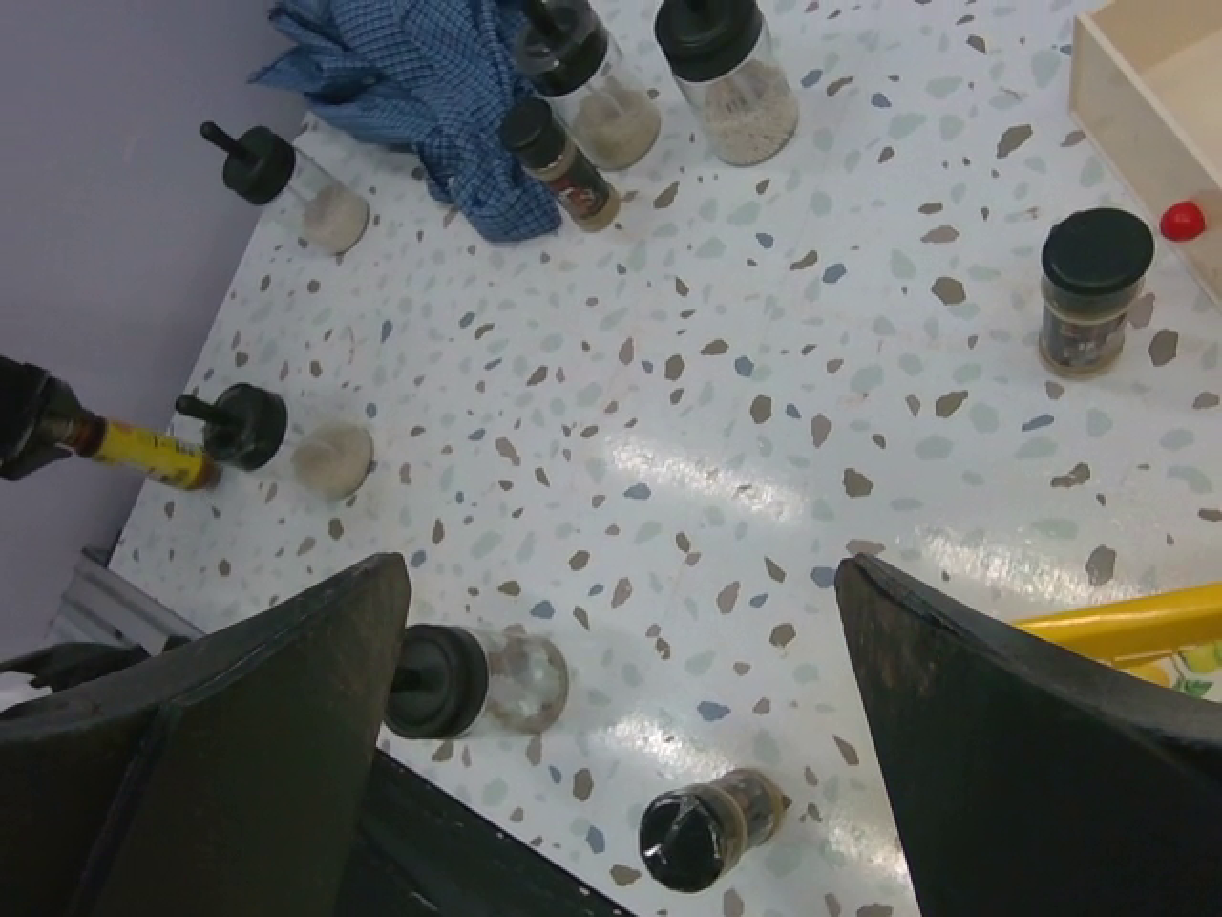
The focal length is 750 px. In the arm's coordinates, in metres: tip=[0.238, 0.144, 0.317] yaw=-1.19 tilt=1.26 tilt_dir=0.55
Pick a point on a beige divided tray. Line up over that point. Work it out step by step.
Beige divided tray: pixel (1148, 123)
Spot straight below the gripper: (882, 669)
Error right in the image: about 0.163 m
Error up in the image: about 0.245 m
Image right, in the arm's axes = (cos(yaw), sin(yaw)) = (cos(-1.19), sin(-1.19)) = (0.372, -0.928)
Image up, in the arm's axes = (-sin(yaw), cos(yaw)) = (0.928, 0.372)
Move = error right * image right + error up * image up = 0.163 * (0.372, -0.928) + 0.245 * (0.928, 0.372) = (0.288, -0.060) m
New position = tip + move = (0.238, 0.144) + (0.288, -0.060) = (0.526, 0.084) m
Length of the move = sqrt(0.288^2 + (-0.060)^2) = 0.294 m
Lined up before the move (within 0.02 m)? 0.294 >= 0.02, so no
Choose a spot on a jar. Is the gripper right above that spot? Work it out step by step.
Jar: pixel (715, 42)
Spot straight below the gripper: (882, 669)
Error right in the image: about -0.036 m
Error up in the image: about 0.346 m
Image right, in the arm's axes = (cos(yaw), sin(yaw)) = (cos(-1.19), sin(-1.19)) = (0.372, -0.928)
Image up, in the arm's axes = (-sin(yaw), cos(yaw)) = (0.928, 0.372)
Move = error right * image right + error up * image up = -0.036 * (0.372, -0.928) + 0.346 * (0.928, 0.372) = (0.308, 0.162) m
New position = tip + move = (0.238, 0.144) + (0.308, 0.162) = (0.546, 0.306) m
Length of the move = sqrt(0.308^2 + 0.162^2) = 0.348 m
Lined up (within 0.02 m)? 0.348 >= 0.02, so no
